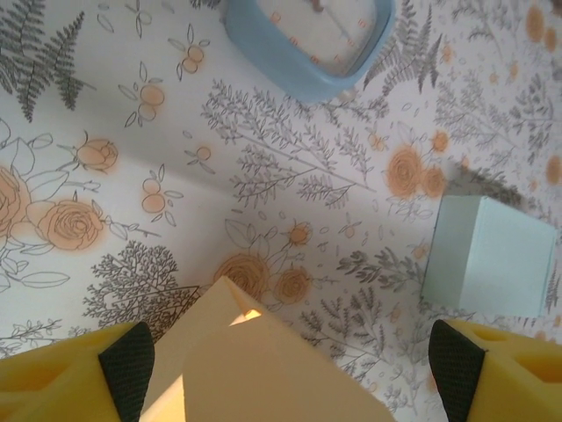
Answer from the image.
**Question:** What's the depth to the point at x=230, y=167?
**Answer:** 221 millimeters

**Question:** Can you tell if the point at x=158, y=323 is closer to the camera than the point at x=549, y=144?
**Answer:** yes

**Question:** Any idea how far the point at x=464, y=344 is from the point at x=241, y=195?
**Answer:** 171 millimeters

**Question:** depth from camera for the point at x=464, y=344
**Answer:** 76 millimeters

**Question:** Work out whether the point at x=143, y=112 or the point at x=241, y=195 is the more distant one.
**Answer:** the point at x=241, y=195

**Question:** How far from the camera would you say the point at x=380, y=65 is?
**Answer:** 277 millimeters

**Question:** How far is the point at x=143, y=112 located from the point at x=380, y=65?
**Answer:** 190 millimeters

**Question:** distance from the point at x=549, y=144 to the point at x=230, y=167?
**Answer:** 430 millimeters

